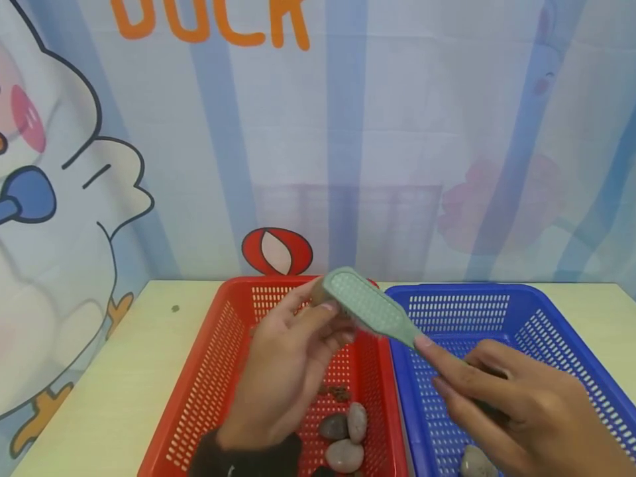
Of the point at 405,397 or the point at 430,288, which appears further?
the point at 430,288

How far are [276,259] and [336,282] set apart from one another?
393 millimetres

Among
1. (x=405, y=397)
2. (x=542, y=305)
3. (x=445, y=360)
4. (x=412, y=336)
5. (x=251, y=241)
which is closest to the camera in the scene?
(x=445, y=360)

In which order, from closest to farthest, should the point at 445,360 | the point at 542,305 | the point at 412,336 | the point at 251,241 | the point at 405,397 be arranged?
the point at 445,360
the point at 412,336
the point at 405,397
the point at 542,305
the point at 251,241

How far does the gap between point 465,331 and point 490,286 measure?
0.10 m

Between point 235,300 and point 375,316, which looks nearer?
point 375,316

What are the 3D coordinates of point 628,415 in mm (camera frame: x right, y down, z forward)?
(354, 223, 372)

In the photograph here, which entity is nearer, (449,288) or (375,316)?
(375,316)

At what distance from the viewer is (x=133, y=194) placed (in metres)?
0.62

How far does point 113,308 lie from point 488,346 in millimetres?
620

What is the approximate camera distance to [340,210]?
24.23 inches

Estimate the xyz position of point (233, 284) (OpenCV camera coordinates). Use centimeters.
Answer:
(-13.9, 8.5, 57.6)

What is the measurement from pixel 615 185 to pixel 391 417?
0.57 m

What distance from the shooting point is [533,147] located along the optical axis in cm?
54.3

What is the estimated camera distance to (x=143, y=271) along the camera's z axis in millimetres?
703

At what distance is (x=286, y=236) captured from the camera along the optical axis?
2.178 feet

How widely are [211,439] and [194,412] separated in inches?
7.60

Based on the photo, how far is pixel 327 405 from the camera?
49.1cm

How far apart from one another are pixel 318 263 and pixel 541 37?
529 millimetres

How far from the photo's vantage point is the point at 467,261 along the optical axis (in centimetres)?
69.0

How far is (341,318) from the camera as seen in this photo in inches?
12.97

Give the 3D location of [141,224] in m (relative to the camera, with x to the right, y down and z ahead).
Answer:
(-0.328, -0.028, 0.659)

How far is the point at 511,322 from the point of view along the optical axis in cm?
57.2
